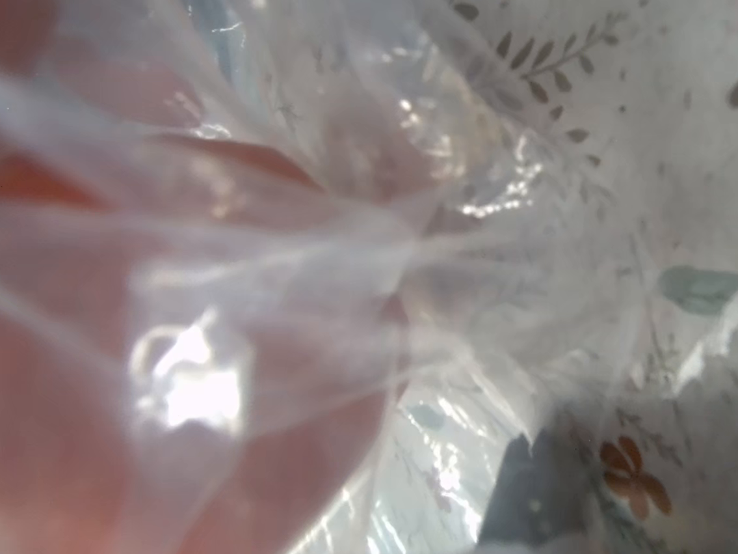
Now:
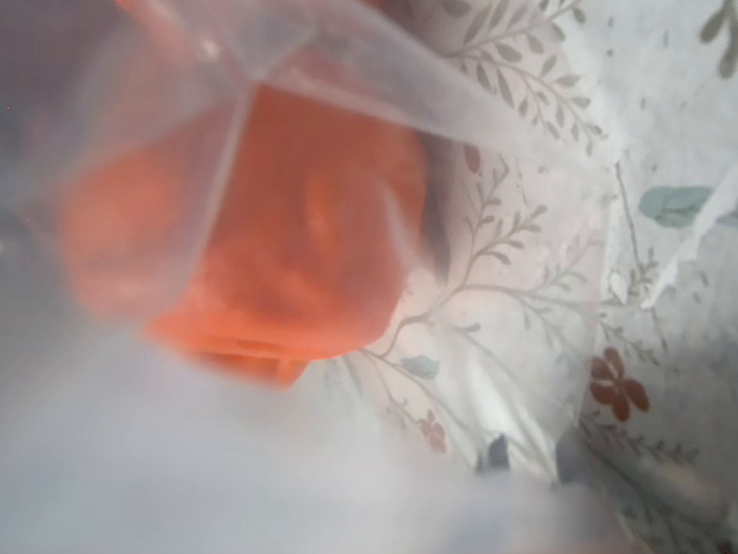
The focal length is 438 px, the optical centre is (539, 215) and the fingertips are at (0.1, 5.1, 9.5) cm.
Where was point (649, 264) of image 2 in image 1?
[669, 351]
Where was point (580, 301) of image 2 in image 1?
[591, 379]
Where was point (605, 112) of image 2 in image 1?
[617, 175]
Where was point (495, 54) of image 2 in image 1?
[495, 99]
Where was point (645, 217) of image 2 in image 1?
[665, 298]
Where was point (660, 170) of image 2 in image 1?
[683, 247]
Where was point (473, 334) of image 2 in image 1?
[478, 396]
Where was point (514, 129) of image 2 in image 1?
[518, 182]
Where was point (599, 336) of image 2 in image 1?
[612, 419]
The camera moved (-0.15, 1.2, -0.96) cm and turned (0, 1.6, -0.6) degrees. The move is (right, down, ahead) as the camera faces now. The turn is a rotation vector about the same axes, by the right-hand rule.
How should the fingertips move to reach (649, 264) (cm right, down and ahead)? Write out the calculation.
Match in image 1: (669, 351)
Lens distortion: small
Without the rotation = (669, 351) rotated by (0, -1.6, 0.6) degrees = (654, 351)
Parallax in y = 351 − 264 = 87 px
Pixels from centre = 351 − 215 = 136 px
Depth = (focal length × move down − pixels from centre × move ahead) ÷ parallax = (438 × 1.2 − 136 × (-0.96)) ÷ 87 = (525.6 − (-130.56)) ÷ 87 = 656.16 ÷ 87 = 7.5 cm
Right of the camera = (x − centre x) × depth ÷ focal length = (649 − 539) × 7.5 ÷ 438 = 1.9 cm
Down from the camera = (y − centre y) × depth ÷ focal length = (264 − 215) × 7.5 ÷ 438 = 0.8 cm
From the fingertips = (right, down, depth) − fingertips = (1.9, 0.8, 7.5) − (0.1, 5.1, 9.5) = (1.8, -4.3, -2.0) cm
Would closing now pinch that exact spot? no
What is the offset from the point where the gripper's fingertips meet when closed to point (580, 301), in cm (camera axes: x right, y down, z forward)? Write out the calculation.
Match in image 1: (591, 379)
Lens distortion: small
Without the rotation = (591, 379) rotated by (0, -1.6, 0.6) degrees = (577, 379)
Parallax in y = 379 − 301 = 78 px
Pixels from centre = 379 − 215 = 164 px
Depth = (focal length × move down − pixels from centre × move ahead) ÷ parallax = (438 × 1.2 − 164 × (-0.96)) ÷ 78 = (525.6 − (-157.44)) ÷ 78 = 683.04 ÷ 78 = 8.8 cm
Right of the camera = (x − centre x) × depth ÷ focal length = (580 − 539) × 8.8 ÷ 438 = 0.8 cm
Down from the camera = (y − centre y) × depth ÷ focal length = (301 − 215) × 8.8 ÷ 438 = 1.7 cm
From the fingertips = (right, down, depth) − fingertips = (0.8, 1.7, 8.8) − (0.1, 5.1, 9.5) = (0.7, -3.4, -0.7) cm
Would closing now pinch that exact spot? no
